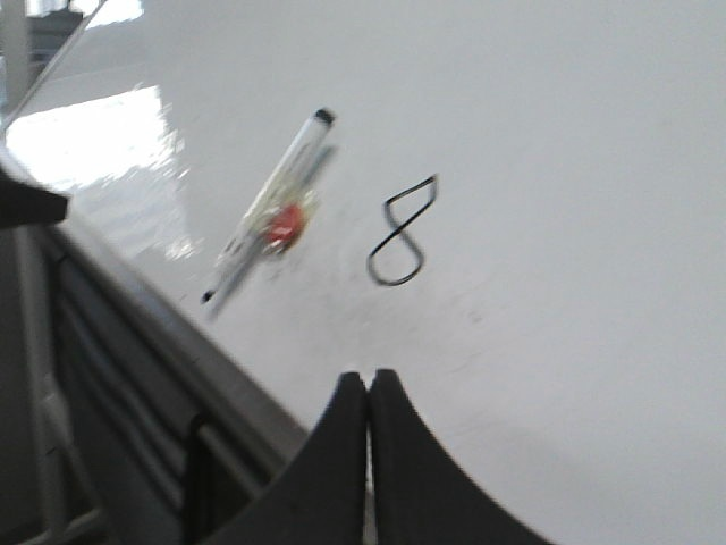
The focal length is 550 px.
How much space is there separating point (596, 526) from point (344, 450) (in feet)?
0.518

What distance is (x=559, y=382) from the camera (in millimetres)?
225

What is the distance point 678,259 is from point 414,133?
165mm

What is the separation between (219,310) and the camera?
1.186ft

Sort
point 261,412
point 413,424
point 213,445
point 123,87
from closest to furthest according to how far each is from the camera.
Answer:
point 413,424 → point 261,412 → point 213,445 → point 123,87

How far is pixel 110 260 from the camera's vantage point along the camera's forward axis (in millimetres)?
464

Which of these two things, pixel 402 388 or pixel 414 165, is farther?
pixel 414 165

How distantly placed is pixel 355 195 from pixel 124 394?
36.6 centimetres

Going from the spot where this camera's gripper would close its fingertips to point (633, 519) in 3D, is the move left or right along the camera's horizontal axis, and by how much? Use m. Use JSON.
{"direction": "right", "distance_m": 0.091}

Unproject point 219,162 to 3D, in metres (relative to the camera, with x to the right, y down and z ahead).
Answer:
(-0.118, -0.078, 0.444)

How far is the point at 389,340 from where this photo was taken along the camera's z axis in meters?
0.279

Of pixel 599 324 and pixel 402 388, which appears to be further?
pixel 599 324

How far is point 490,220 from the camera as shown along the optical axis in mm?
278

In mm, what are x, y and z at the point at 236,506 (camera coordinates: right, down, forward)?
(-100, 187, 426)

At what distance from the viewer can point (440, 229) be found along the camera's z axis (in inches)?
11.50

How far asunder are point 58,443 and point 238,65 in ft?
2.883

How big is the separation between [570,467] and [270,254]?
219mm

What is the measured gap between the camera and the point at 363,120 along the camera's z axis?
368mm

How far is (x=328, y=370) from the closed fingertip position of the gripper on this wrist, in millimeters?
178

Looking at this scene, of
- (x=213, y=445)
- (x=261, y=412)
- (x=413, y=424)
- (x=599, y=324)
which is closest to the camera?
(x=413, y=424)

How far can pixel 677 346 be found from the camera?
0.692ft

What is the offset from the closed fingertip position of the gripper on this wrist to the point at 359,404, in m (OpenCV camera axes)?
(-0.002, -0.007, -0.022)

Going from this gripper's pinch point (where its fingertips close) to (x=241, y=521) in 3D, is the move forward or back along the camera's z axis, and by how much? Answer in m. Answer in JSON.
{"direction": "back", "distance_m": 0.051}

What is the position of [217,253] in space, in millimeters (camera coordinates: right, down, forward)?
(-106, -5, 392)

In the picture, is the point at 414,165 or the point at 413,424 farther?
the point at 414,165

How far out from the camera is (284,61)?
460 mm

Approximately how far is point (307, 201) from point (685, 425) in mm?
243
